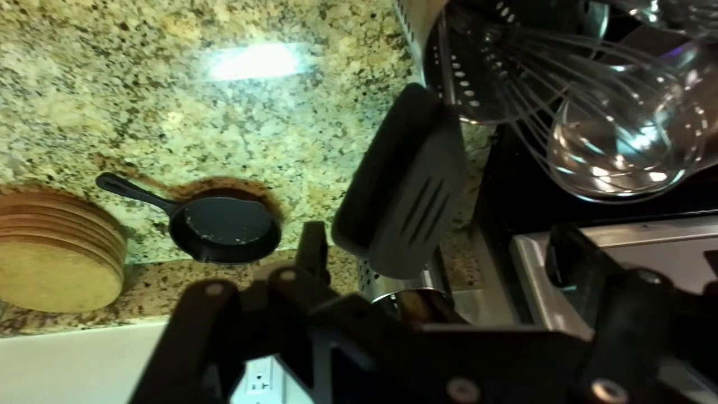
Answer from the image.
The camera is separated from the spot at (441, 218) by 30cm.
Measured point to point, the spot at (441, 218) and the slotted spatula at (418, 213) are 4cm apart.
Along the camera's viewing axis, the spot at (552, 255) is 16cm out.
The actual distance between the spot at (552, 255) and the spot at (397, 293) is close to 33cm.
Looking through the camera, the slotted spatula at (418, 213) is about 27cm away.
Comparing the spot at (397, 293) and the spot at (303, 285), the smaller distance from the camera belongs to the spot at (303, 285).
